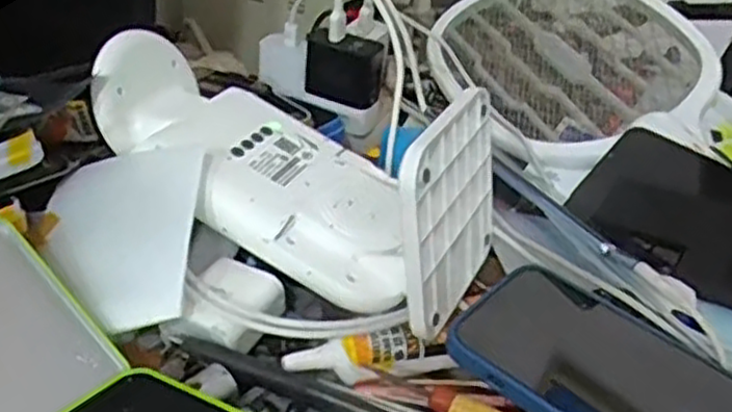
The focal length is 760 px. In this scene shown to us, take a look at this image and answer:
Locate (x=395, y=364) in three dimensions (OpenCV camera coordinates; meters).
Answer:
(0.013, 0.072, 0.347)

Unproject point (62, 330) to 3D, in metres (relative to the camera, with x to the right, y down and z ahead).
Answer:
(-0.130, 0.053, 0.326)

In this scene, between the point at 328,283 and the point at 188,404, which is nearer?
the point at 188,404

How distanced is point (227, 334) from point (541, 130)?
277mm

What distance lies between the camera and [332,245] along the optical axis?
14.47 inches

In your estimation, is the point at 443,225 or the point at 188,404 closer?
the point at 188,404

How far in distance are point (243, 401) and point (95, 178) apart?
13.6 centimetres

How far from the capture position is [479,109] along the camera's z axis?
368 millimetres

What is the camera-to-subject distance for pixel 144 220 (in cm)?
35.6

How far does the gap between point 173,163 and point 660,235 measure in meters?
0.272

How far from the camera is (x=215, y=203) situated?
0.366 m

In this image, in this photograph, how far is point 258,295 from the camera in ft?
1.193

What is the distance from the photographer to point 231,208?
364 millimetres

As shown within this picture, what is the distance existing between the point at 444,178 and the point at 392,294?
0.059 metres

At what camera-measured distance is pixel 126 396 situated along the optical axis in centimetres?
30.1

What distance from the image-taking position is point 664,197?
44.7 centimetres

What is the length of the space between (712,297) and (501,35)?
282mm

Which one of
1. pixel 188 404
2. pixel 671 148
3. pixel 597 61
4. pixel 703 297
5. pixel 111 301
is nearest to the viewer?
pixel 188 404

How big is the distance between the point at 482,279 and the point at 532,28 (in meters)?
0.259

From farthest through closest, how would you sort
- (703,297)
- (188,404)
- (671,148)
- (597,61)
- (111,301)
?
1. (597,61)
2. (671,148)
3. (703,297)
4. (111,301)
5. (188,404)

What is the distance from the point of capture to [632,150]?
1.547 ft

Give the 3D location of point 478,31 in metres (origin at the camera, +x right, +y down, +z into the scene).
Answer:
(0.090, -0.138, 0.605)

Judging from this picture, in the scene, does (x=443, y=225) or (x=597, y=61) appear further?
(x=597, y=61)
